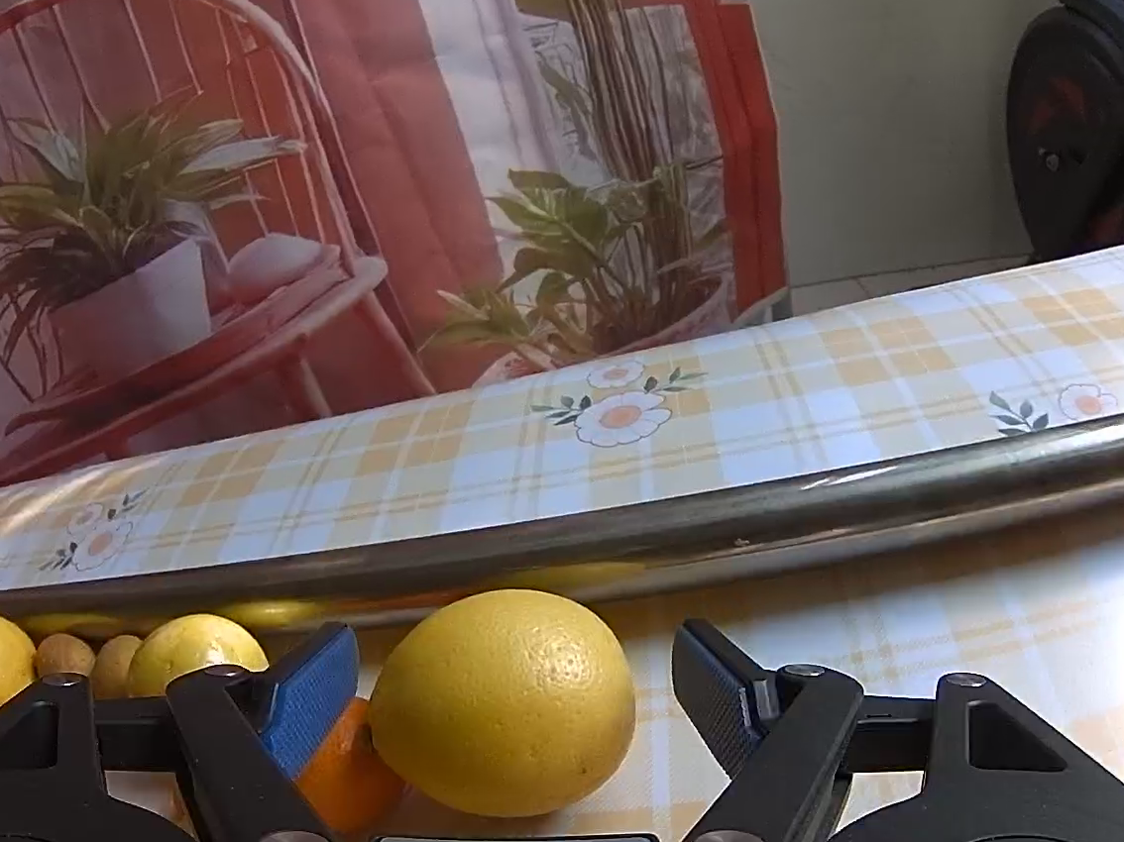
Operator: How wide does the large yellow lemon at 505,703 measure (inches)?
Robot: 2.4 inches
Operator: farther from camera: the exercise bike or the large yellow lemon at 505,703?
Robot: The exercise bike
